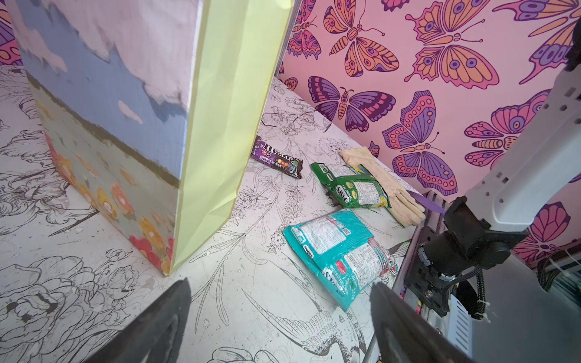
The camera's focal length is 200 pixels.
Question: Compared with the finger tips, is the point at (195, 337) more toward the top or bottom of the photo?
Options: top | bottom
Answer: bottom

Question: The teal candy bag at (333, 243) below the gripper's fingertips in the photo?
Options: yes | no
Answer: no

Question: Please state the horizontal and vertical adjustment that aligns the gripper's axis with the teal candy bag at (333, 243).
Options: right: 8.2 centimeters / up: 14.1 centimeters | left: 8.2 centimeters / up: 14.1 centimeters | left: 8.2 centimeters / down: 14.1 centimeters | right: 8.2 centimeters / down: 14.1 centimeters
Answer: right: 8.2 centimeters / down: 14.1 centimeters

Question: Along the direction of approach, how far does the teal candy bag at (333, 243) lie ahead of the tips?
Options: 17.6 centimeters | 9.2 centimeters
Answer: 17.6 centimeters

